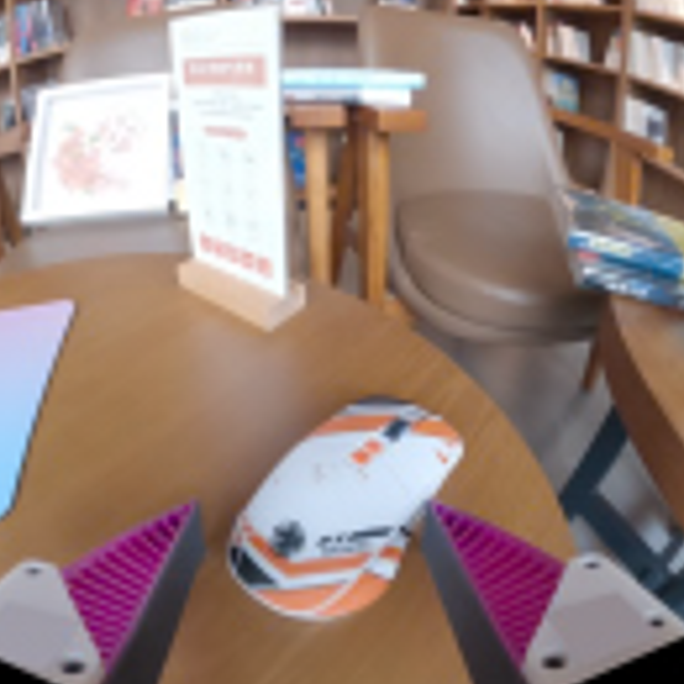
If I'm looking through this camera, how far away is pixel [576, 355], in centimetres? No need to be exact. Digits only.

122

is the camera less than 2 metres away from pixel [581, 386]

yes

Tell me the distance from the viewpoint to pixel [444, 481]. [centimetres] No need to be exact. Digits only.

22

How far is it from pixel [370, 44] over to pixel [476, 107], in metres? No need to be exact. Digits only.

0.26

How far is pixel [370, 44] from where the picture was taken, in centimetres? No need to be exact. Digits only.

77

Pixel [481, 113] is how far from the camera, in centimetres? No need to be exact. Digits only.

86

